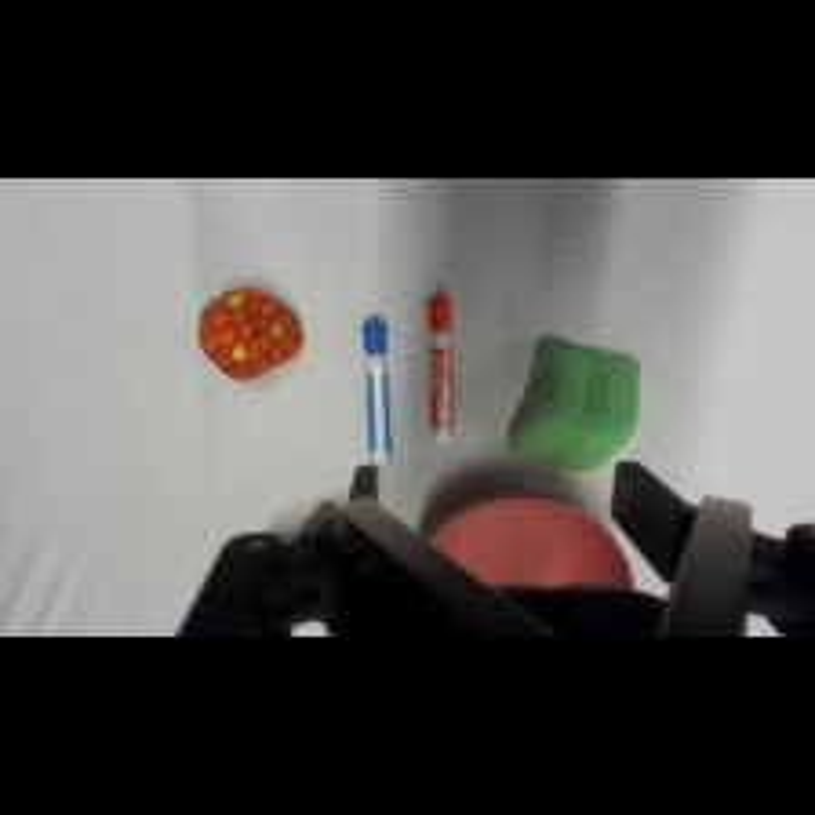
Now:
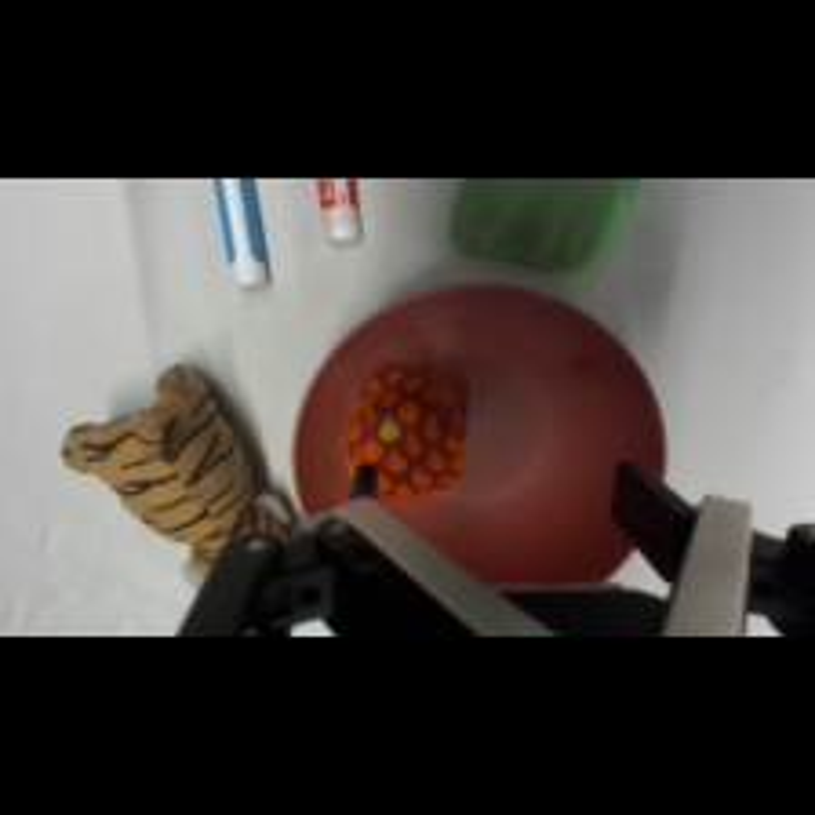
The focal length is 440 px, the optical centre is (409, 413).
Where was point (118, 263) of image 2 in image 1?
[291, 441]
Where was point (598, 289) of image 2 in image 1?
[597, 476]
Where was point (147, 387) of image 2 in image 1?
[298, 516]
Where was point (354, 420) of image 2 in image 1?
hidden
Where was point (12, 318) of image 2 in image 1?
[212, 468]
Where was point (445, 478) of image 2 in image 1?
hidden
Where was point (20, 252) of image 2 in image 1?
[226, 430]
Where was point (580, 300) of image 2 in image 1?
[585, 481]
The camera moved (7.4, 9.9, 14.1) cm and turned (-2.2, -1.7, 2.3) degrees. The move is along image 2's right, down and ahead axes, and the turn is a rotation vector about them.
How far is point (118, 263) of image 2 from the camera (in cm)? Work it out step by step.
Same point in image 1: (291, 441)
Lens distortion: small
Without the rotation = (291, 441) rotated by (2.2, 1.7, -2.3) degrees = (306, 428)
Shift in x = 306 − 118 = 188 px
Pixels from centre = 306 − 409 = -103 px
Depth = (focal length × move right − pixels from centre × move ahead) ÷ shift = (440 × 7.4 − (-103) × 14.1) ÷ 188 = (3256 − (-1452.3)) ÷ 188 = 4708.3 ÷ 188 = 25.0 cm
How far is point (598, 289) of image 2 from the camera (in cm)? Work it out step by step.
Same point in image 1: (597, 476)
Lens distortion: small
Without the rotation = (597, 476) rotated by (2.2, 1.7, -2.3) degrees = (614, 452)
Shift in y = 452 − 289 = 163 px
Pixels from centre = 452 − 413 = 39 px
Depth = (focal length × move down − pixels from centre × move ahead) ÷ shift = (440 × 9.9 − 39 × 14.1) ÷ 163 = (4356 − 549.9) ÷ 163 = 3806.1 ÷ 163 = 23.4 cm
